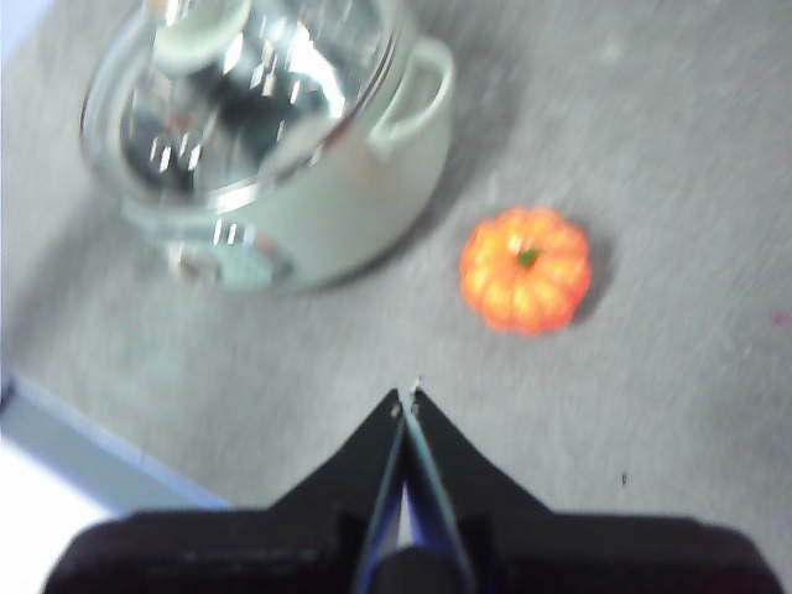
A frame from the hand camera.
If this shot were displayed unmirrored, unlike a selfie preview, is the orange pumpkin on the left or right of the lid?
right
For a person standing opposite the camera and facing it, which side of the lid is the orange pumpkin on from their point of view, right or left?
left
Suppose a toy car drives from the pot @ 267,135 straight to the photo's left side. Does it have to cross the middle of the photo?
no
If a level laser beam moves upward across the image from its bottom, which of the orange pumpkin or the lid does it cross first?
the orange pumpkin
